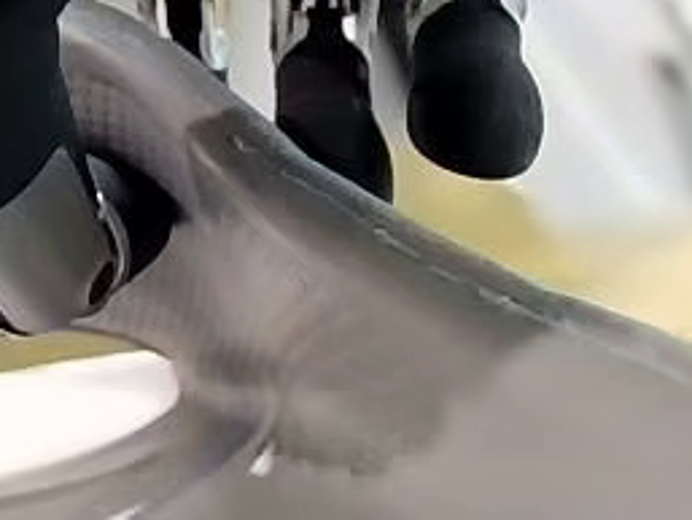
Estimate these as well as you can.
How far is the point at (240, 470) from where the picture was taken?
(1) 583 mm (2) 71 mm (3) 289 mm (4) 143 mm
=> (4)
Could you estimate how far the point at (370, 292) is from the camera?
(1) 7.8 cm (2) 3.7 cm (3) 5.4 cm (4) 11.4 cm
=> (4)
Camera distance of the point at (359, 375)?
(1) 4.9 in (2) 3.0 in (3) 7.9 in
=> (1)
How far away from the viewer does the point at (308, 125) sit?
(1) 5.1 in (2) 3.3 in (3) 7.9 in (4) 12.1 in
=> (1)
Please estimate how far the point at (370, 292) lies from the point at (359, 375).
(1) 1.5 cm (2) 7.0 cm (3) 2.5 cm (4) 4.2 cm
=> (1)
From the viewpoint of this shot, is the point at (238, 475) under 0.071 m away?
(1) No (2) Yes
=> (1)
